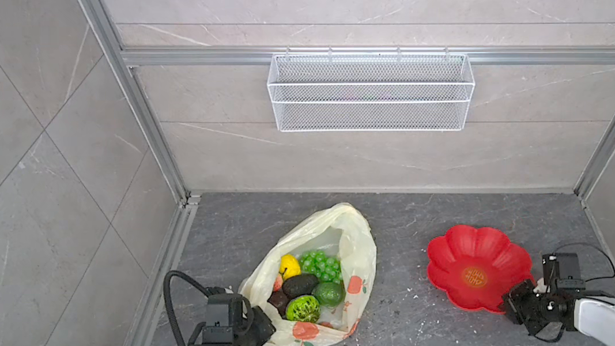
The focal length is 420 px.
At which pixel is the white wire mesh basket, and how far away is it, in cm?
(314, 91), 91.8 cm
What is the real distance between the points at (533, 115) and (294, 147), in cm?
63.5
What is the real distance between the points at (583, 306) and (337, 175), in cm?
75.8
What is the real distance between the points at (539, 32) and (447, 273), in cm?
57.5
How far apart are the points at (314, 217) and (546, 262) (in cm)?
49.3
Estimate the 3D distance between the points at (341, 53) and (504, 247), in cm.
59.2
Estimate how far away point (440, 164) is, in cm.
120.3
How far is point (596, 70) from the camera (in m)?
0.982
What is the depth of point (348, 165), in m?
1.206
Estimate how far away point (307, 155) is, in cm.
116.5
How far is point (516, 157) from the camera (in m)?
1.179
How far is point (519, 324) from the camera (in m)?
0.857
